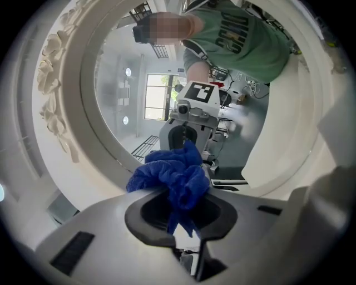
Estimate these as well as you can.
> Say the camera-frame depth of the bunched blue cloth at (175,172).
9 centimetres
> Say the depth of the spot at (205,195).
7 centimetres
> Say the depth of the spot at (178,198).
8 centimetres
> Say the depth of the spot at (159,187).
9 centimetres
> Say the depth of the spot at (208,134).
14 centimetres
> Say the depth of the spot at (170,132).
14 centimetres
